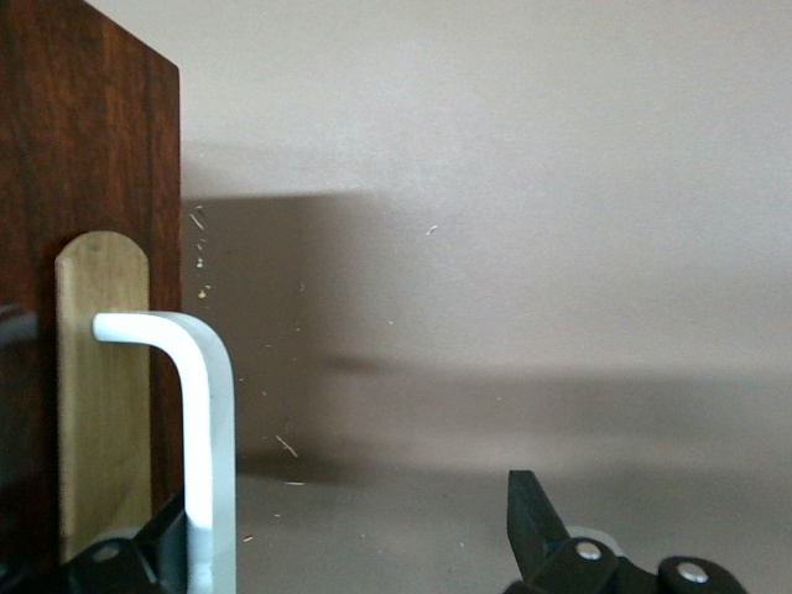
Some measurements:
Prompt: Shift needed to aim at the white handle, excluding any forward motion, in centimetres?
Response: 4.0 cm left, 5.7 cm up

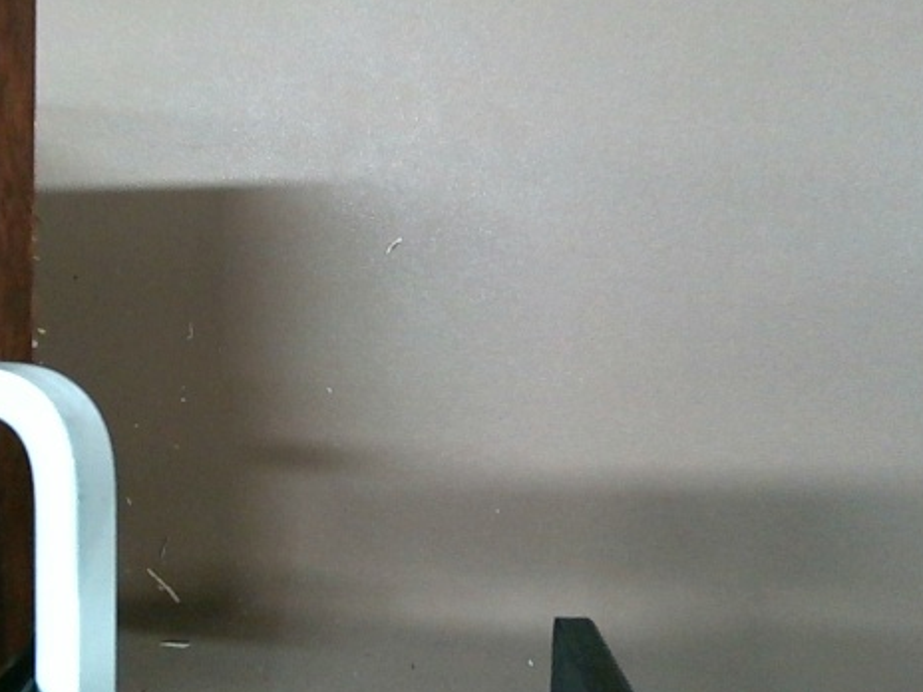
Prompt: Shift needed to aim at the white handle, excluding any forward motion, in centimetres?
Response: 4.2 cm left, 5.6 cm up

